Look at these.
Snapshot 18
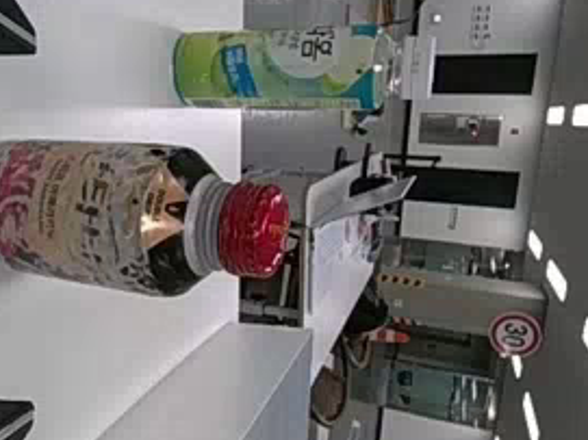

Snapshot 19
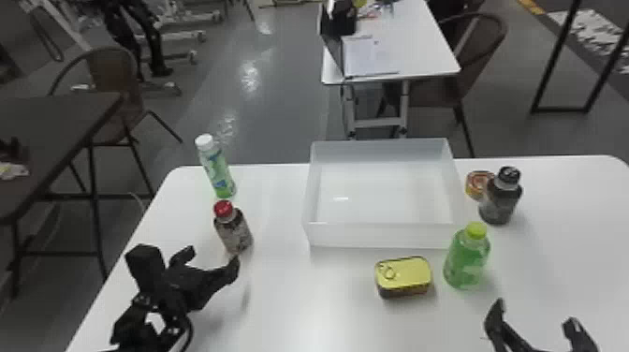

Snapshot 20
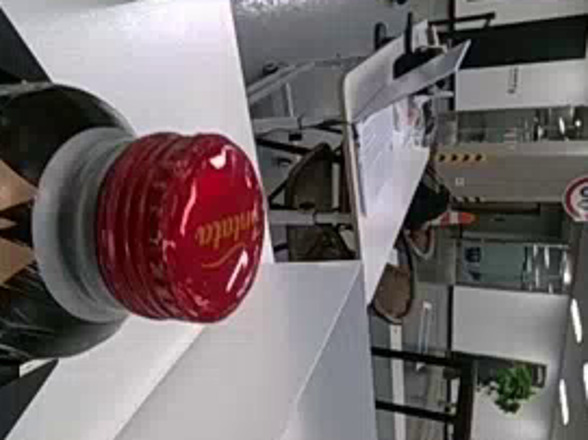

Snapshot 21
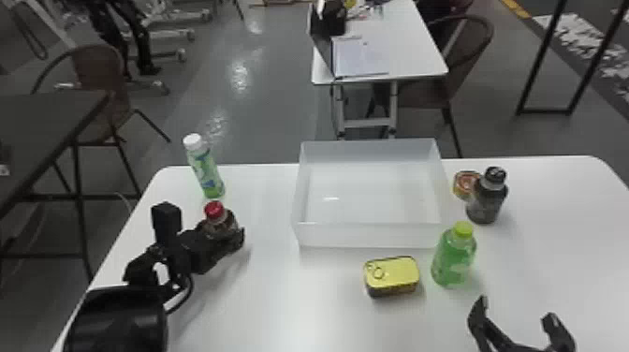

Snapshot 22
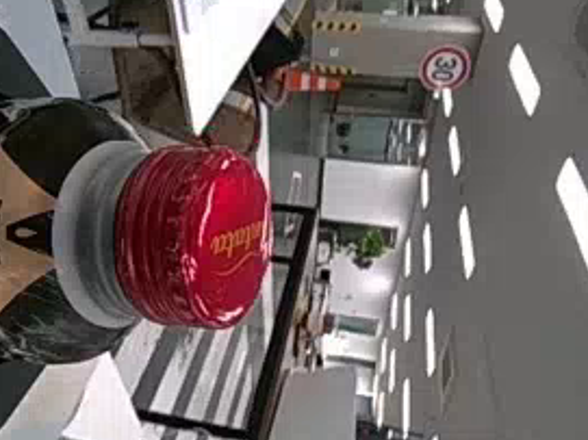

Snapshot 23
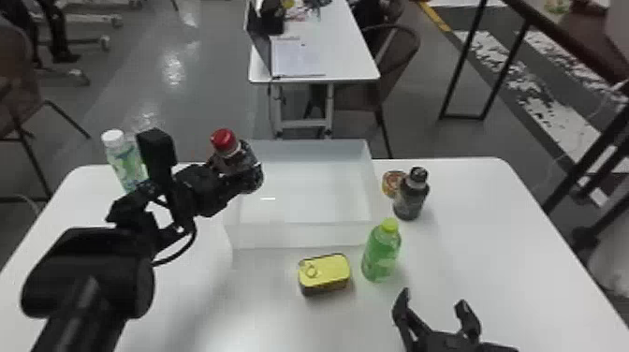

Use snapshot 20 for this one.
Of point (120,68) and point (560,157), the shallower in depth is point (120,68).
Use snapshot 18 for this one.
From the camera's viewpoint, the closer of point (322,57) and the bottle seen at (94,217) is the bottle seen at (94,217).
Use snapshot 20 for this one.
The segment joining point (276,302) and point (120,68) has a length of 18.9 centimeters.
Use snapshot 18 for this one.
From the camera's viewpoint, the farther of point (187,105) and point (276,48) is point (187,105).
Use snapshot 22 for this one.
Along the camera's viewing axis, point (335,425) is 126.7 centimeters out.
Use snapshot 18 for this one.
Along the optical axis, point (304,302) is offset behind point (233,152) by 74.0 centimeters.
